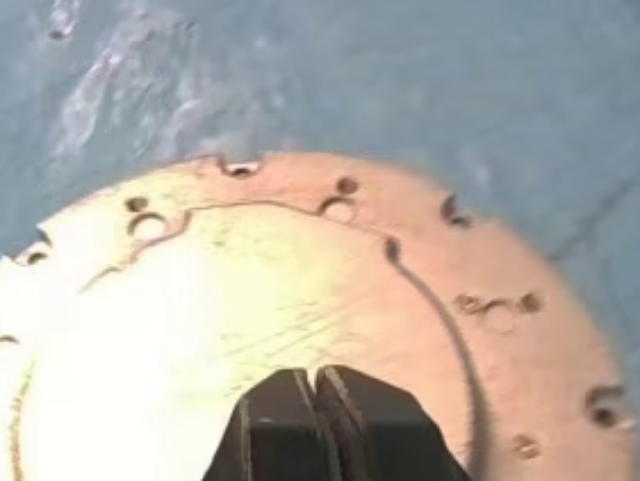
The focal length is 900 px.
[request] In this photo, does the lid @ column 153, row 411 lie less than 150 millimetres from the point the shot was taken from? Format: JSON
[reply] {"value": true}
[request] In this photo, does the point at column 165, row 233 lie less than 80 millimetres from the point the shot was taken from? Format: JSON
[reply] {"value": false}
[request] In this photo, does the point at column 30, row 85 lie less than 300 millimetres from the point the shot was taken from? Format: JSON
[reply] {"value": true}
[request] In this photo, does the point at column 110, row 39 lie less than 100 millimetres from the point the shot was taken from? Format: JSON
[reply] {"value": false}
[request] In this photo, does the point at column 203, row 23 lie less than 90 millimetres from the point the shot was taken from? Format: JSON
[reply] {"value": false}
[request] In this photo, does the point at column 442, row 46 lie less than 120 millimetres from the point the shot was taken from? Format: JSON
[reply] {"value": false}
